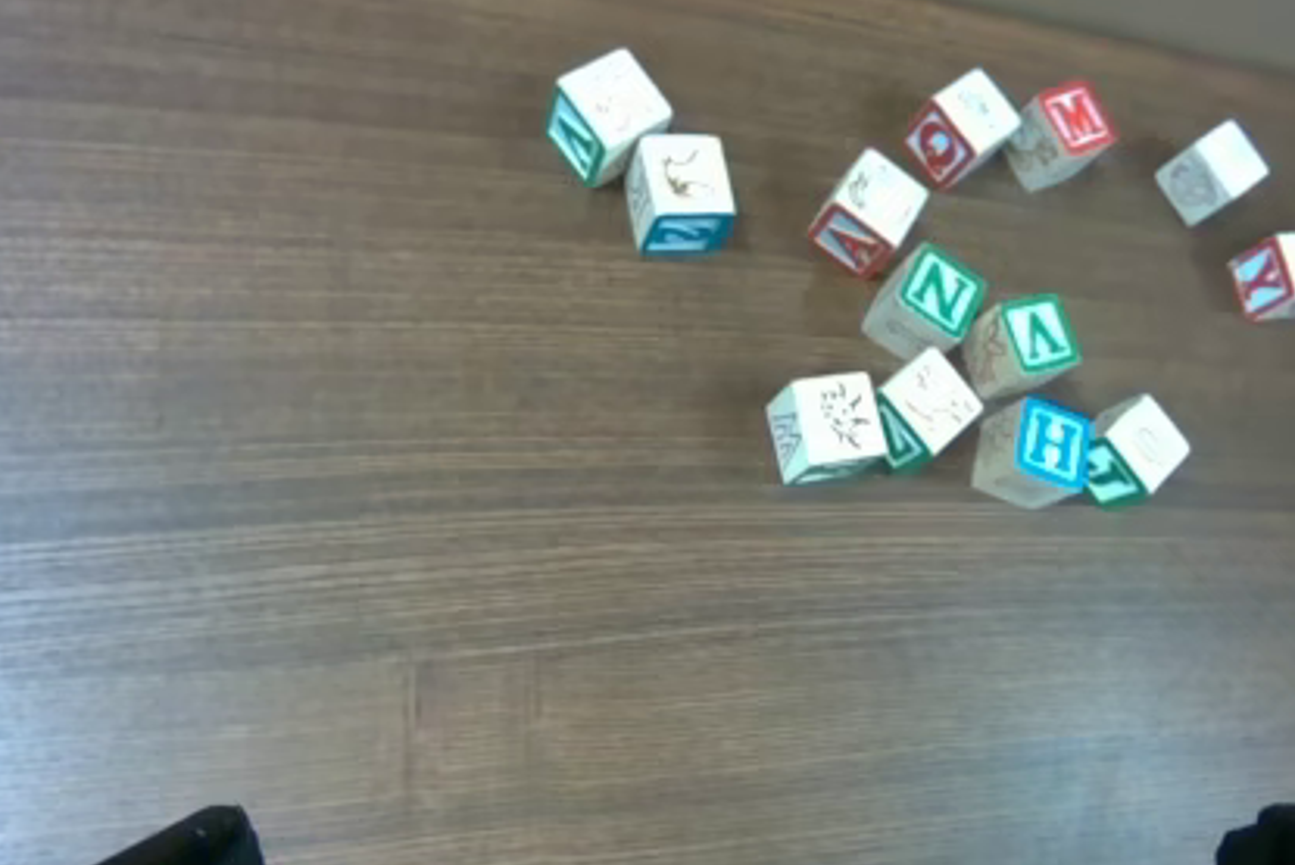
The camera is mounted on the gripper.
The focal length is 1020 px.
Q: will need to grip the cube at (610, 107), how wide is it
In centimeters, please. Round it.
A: 4 centimeters.
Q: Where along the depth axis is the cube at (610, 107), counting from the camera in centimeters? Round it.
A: 34 centimeters.
